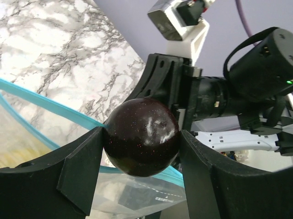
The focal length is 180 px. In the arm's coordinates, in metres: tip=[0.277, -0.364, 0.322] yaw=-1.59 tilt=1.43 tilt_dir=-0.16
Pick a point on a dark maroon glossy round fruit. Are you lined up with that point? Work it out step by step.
Dark maroon glossy round fruit: at (143, 137)
Where the gripper would land if it went straight down: (139, 134)
Error right in the picture ≈ -0.014 m, after correcting for the viewing angle (in raw pixels, the point is right of the landing spot)
Error up in the picture ≈ -0.011 m
Picture right, in the arm's axes = (cos(yaw), sin(yaw)) = (cos(-1.59), sin(-1.59)) = (-0.019, -1.000)
Picture up, in the arm's axes = (-sin(yaw), cos(yaw)) = (1.000, -0.019)
Move = error right · picture right + error up · picture up = -0.014 · (-0.019, -1.000) + (-0.011) · (1.000, -0.019) = (-0.011, 0.014) m
New position = tip + move = (0.277, -0.364) + (-0.011, 0.014) = (0.266, -0.350) m
Length of the move = √((-0.011)² + 0.014²) = 0.018 m
Lined up (within 0.02 m)? 0.018 < 0.02, so yes
